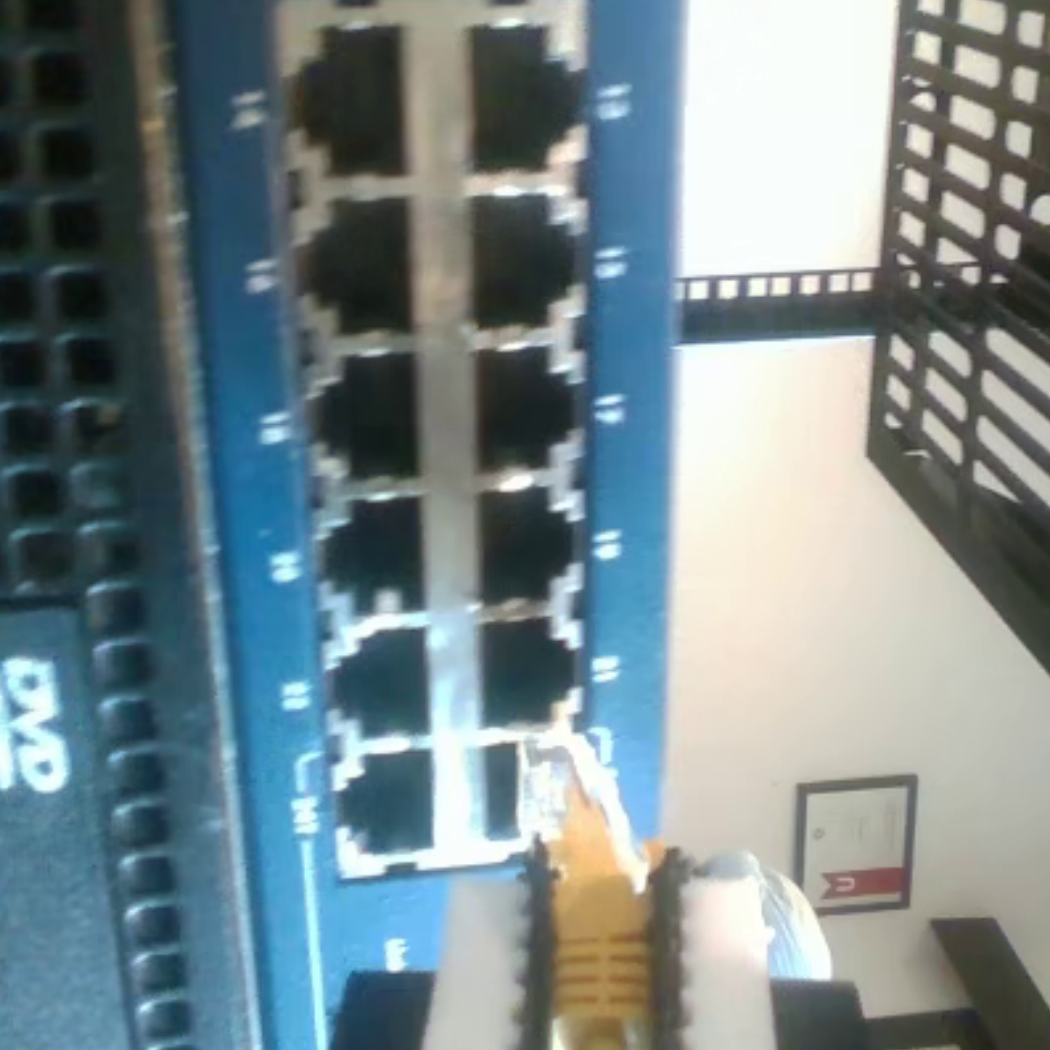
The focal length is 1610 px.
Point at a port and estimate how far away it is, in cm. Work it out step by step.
Position in the image: (527, 93)
Edges: (526, 27), (526, 170)
Size in the image = 170 - 27 = 143 px
Real size: about 1.2 cm
Distance from the camera = focal length * real size / size in the image = 1610 * 1.2 / 143 = 13.5 cm
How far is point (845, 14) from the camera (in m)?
2.739
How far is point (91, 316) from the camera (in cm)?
13.2
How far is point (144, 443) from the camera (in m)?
0.137
